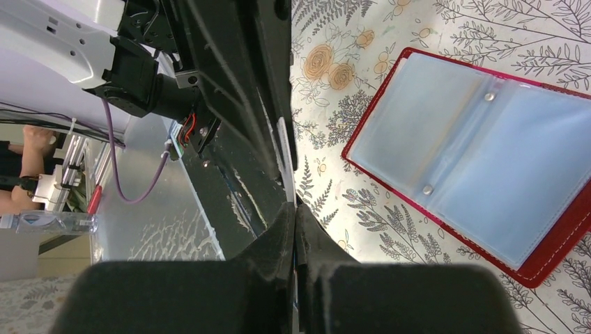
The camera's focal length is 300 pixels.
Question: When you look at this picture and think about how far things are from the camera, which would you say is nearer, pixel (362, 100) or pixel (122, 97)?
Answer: Pixel (362, 100)

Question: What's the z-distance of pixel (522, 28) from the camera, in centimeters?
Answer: 19.1 cm

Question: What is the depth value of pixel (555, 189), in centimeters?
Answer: 15.5 cm

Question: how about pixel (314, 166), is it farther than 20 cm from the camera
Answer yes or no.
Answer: Yes

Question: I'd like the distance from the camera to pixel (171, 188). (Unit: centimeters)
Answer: 50.4 cm

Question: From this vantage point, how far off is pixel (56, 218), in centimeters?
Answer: 74.5 cm

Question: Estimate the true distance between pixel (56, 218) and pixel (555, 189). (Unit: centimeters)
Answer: 95.2 cm

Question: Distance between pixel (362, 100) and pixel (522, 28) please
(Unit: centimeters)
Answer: 11.9 cm

